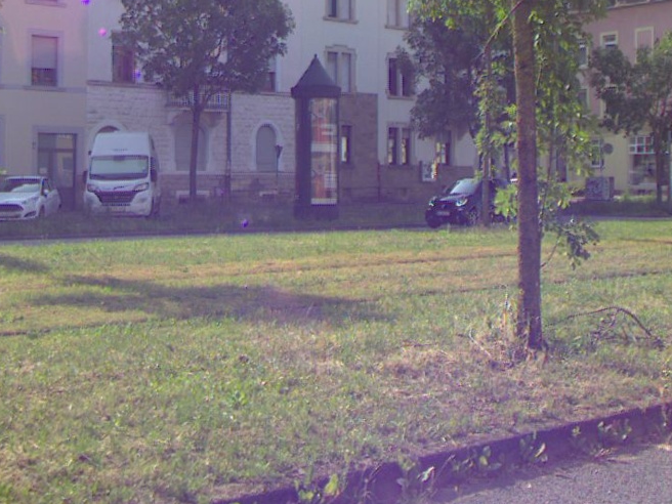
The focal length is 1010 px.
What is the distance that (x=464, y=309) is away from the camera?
867cm

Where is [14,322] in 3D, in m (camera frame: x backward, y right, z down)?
(-8.53, -2.78, 0.59)

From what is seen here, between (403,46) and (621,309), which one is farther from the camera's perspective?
(403,46)

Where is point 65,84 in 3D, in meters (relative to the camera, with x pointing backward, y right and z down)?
(-38.94, -10.84, -6.39)

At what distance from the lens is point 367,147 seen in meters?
50.1

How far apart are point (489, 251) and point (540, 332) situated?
825 cm

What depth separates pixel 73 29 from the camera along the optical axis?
39024 mm

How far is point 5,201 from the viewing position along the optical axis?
27.1m

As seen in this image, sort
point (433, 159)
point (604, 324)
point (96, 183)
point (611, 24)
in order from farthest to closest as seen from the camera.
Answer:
point (611, 24) → point (433, 159) → point (96, 183) → point (604, 324)

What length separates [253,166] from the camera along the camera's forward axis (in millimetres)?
45286

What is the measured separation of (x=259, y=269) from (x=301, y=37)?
3539 centimetres

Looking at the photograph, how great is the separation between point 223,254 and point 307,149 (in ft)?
63.2

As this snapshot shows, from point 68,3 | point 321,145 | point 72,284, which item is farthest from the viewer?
point 68,3

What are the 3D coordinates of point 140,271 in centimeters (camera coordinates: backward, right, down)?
(-1222, -240, 24)

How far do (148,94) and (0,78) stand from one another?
6653 mm

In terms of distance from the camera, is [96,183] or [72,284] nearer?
[72,284]

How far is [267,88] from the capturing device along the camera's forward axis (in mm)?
45590

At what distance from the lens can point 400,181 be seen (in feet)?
171

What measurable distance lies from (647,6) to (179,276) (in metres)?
63.5

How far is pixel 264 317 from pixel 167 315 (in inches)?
37.6

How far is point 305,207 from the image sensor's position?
106 feet

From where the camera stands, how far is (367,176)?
50124mm

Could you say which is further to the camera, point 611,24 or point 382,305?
point 611,24
